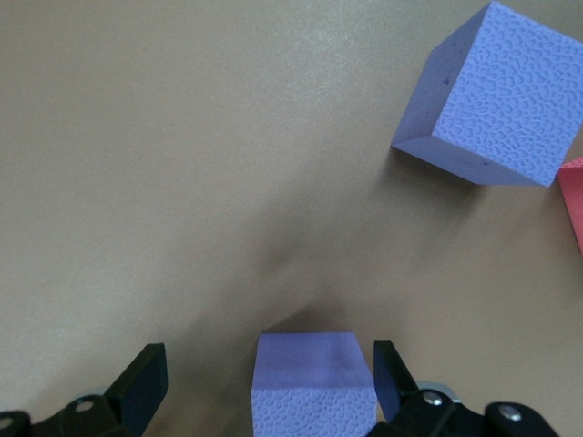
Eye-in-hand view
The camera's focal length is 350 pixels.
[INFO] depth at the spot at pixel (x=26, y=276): 0.216 meters
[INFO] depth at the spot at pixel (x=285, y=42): 0.203 meters
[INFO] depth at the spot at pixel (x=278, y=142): 0.209 meters
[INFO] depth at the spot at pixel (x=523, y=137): 0.152 meters
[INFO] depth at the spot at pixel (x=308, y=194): 0.213 meters
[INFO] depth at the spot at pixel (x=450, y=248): 0.219 meters
